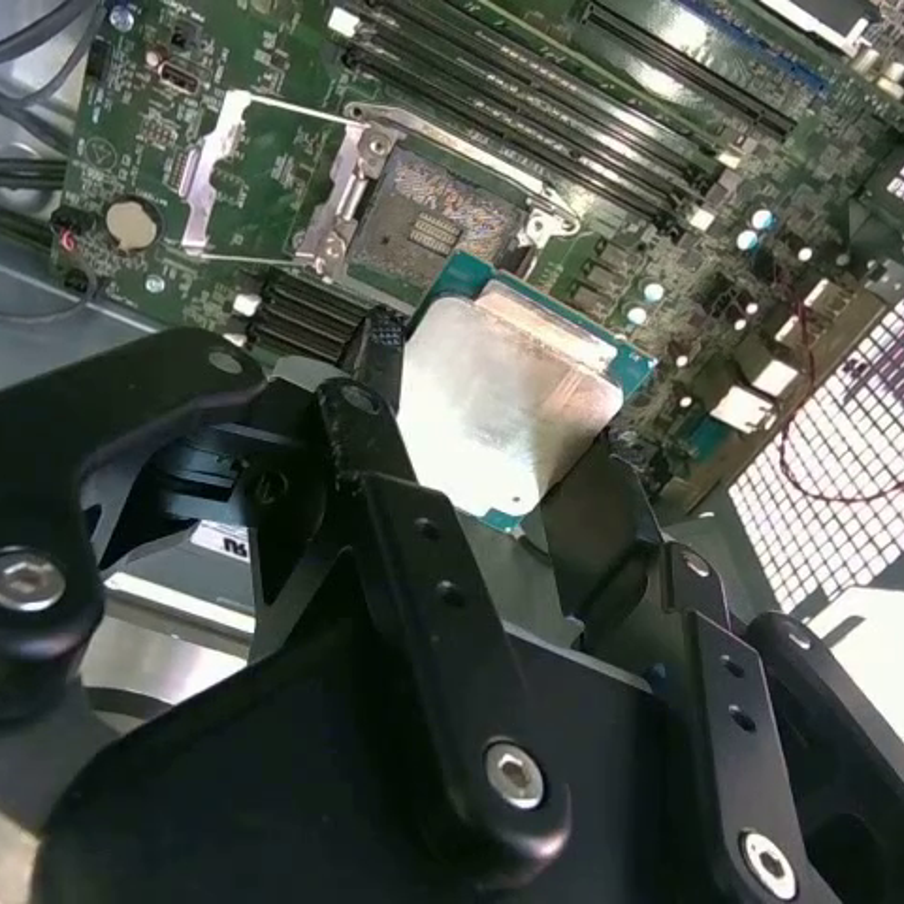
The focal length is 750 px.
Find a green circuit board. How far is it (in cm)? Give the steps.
Pixel: (750, 117)
Endpoints: (90, 77), (847, 257)
Apparent size = √((847 − 90)² + (257 − 77)²) = 778 px
True size ≈ 30.5 cm
Depth = focal length × true size / apparent size = 750 × 30.5 / 778 = 29.4 cm
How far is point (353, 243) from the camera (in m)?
0.31
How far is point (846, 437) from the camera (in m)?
0.28
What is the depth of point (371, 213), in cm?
29.9
